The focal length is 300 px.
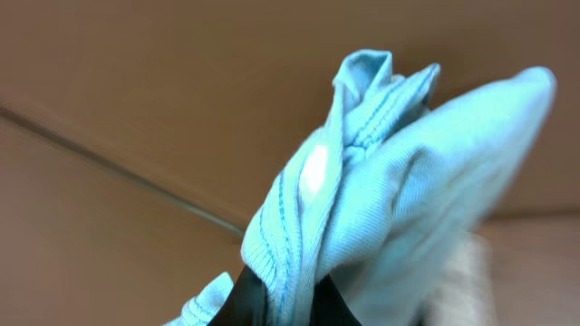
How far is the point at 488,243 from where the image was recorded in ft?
1.399

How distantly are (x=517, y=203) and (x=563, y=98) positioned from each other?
20.7 centimetres

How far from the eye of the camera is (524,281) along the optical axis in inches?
15.06

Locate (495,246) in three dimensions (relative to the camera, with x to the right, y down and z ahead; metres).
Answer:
(0.294, 0.120, 0.420)

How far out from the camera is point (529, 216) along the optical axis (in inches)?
16.11

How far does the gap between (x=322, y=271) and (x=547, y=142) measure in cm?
29.4

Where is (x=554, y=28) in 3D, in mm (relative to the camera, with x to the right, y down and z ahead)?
(157, -81, 175)

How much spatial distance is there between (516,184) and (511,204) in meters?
0.064

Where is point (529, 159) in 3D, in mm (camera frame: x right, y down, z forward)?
(237, -4, 290)

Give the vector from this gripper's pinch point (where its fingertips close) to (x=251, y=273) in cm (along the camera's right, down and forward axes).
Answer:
(-0.9, -0.5, -1.9)

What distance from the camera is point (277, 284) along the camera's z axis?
0.071 m

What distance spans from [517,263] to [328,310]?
464mm

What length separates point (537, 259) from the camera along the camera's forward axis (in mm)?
388

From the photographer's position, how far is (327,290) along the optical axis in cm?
6.9

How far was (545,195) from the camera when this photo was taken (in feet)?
1.145

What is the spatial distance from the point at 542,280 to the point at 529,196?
0.114 m

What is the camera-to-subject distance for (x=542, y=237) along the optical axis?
0.398 meters

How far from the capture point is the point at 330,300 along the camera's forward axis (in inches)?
2.53

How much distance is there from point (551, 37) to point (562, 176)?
204 millimetres
